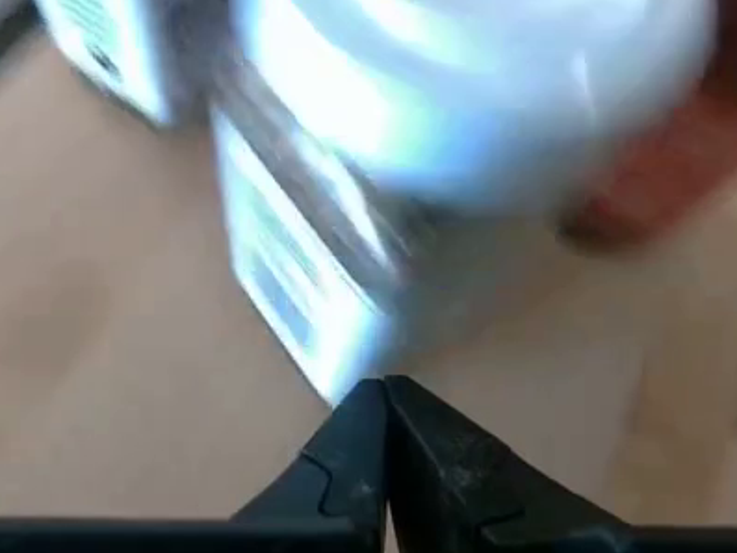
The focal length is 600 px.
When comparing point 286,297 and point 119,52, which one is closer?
point 286,297

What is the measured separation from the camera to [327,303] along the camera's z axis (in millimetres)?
109

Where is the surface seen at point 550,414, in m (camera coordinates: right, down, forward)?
(0.049, 0.038, 0.167)

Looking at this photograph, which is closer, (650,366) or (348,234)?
(348,234)

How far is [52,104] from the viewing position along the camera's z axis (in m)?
0.170

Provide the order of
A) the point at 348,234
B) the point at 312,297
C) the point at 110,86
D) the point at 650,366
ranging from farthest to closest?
1. the point at 650,366
2. the point at 110,86
3. the point at 312,297
4. the point at 348,234

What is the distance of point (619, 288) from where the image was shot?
226 mm

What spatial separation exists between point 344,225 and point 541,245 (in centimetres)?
10.5

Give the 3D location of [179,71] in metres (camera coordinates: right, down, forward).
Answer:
(-0.048, -0.051, 0.149)

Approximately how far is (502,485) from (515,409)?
9.9 centimetres

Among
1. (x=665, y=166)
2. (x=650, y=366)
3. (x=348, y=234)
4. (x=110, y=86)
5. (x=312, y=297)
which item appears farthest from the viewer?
(x=650, y=366)

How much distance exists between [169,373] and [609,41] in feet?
0.397

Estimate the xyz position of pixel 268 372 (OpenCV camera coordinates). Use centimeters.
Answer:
(-2.5, 2.4, 14.9)

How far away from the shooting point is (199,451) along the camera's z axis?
138mm

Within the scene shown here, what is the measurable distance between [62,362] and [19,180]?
5.5cm

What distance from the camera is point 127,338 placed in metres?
0.146

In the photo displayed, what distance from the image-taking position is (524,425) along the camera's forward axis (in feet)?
0.531

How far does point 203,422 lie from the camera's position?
0.141m

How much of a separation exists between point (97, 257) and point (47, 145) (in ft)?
0.128

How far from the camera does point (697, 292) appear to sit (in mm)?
230

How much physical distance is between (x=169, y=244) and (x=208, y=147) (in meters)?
0.033

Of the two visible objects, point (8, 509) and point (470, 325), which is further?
point (470, 325)

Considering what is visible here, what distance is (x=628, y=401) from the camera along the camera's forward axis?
0.208 meters
